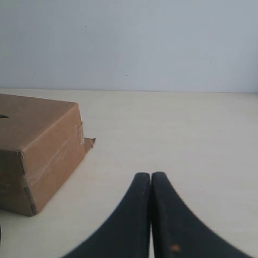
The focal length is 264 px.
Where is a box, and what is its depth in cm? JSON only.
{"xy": [27, 148], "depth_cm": 30.9}
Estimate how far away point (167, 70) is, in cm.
67.3
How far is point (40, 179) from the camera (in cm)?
33.9
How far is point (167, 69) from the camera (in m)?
0.671
